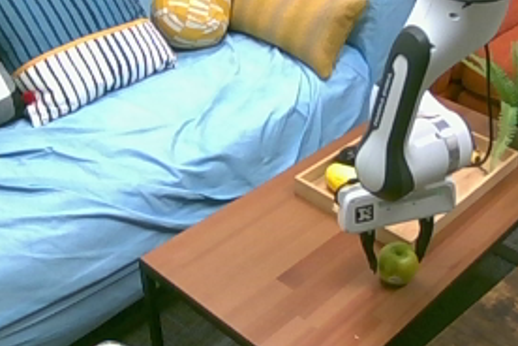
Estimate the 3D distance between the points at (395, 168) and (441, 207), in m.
0.264
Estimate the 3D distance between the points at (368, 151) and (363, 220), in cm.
20.3
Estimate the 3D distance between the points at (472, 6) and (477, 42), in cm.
5.2
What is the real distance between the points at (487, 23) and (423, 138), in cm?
18.7
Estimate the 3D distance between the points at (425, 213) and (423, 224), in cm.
2.8
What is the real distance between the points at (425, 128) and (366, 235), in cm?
25.8
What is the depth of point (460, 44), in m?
0.925
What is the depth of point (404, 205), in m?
1.217
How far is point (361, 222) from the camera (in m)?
1.211
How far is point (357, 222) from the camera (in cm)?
120.9
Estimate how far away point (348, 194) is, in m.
1.190
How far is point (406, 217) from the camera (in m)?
1.228
